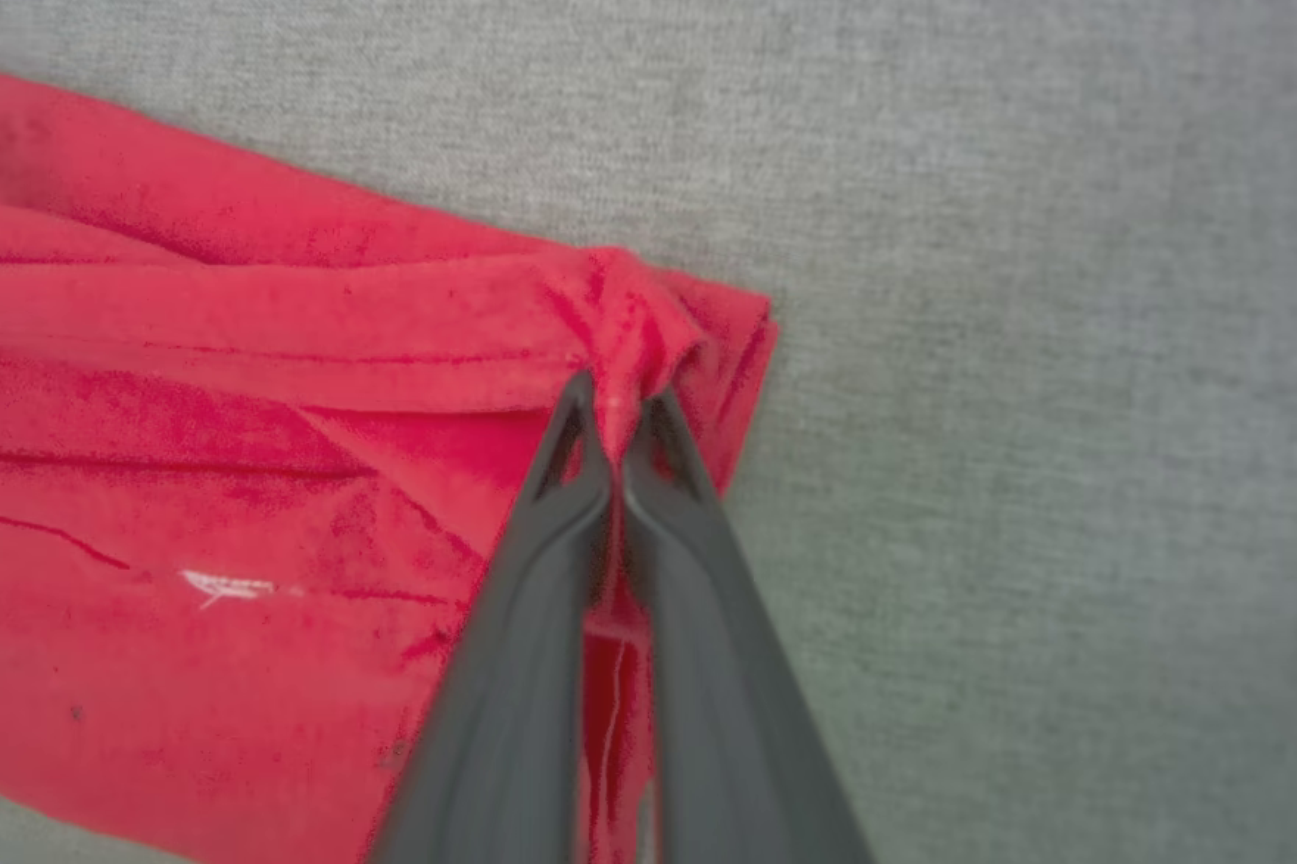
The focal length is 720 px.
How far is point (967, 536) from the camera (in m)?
0.119
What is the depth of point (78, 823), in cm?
14.8
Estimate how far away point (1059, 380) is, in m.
0.117
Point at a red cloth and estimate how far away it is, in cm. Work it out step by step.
Location: (118, 384)
Edge pixels: (40, 809), (229, 149)
Size in pixels = sqrt((229 - 40)**2 + (809 - 149)**2) = 687 px
True size ~ 14.7 cm
Depth = focal length * true size / size in pixels = 720 * 14.7 / 687 = 15.4 cm
